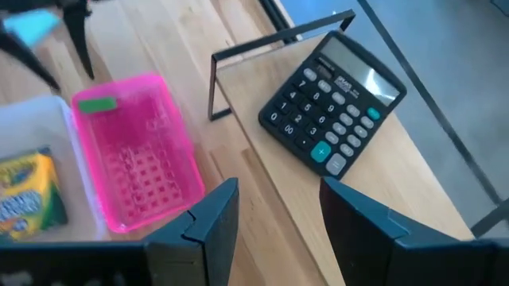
<question>The black calculator at (338,100): how far in front of the fingers, along the direction the hand points? Reply in plain English.</question>
<answer>Around 0.199 m to go.</answer>
<question>How far should the hand move laterally to line up with the black calculator at (338,100)? Reply in plain English.</question>
<answer>About 0.080 m right.</answer>
